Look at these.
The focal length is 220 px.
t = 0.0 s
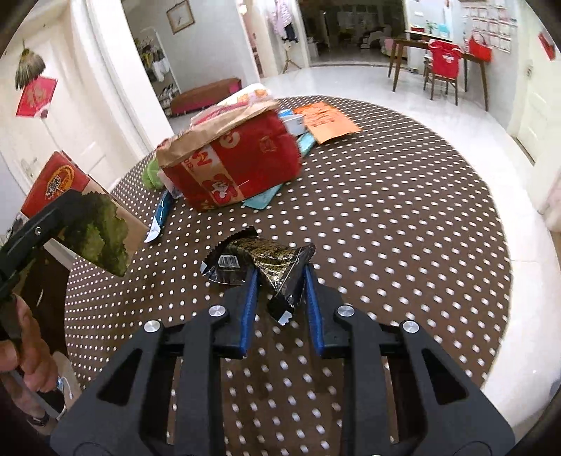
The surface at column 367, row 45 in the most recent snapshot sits 145.0 inches from the camera.
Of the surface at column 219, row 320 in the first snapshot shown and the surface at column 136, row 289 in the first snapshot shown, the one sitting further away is the surface at column 136, row 289 in the first snapshot shown.
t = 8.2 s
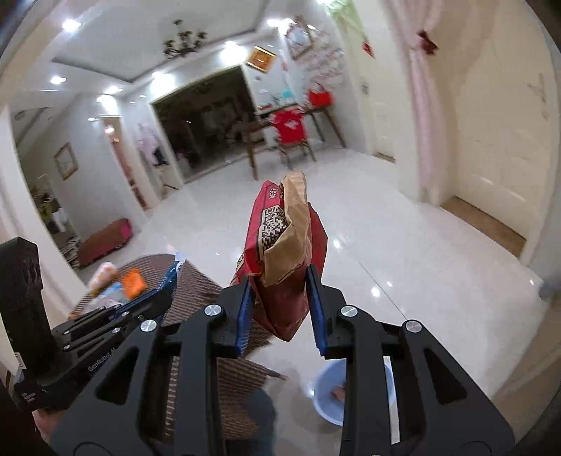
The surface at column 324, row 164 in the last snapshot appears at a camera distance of 111.1 inches.
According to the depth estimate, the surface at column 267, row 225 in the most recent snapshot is 4.2 inches from the camera.
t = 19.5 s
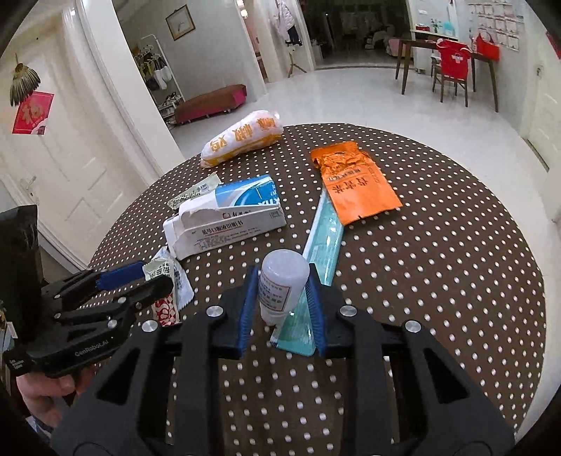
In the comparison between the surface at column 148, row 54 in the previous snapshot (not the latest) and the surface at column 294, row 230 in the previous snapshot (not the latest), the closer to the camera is the surface at column 294, row 230 in the previous snapshot (not the latest).
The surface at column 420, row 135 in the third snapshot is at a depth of 55.4 inches.
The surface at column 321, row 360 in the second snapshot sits 30.9 inches from the camera.
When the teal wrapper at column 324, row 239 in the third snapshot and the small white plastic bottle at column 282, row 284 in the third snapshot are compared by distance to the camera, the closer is the small white plastic bottle.
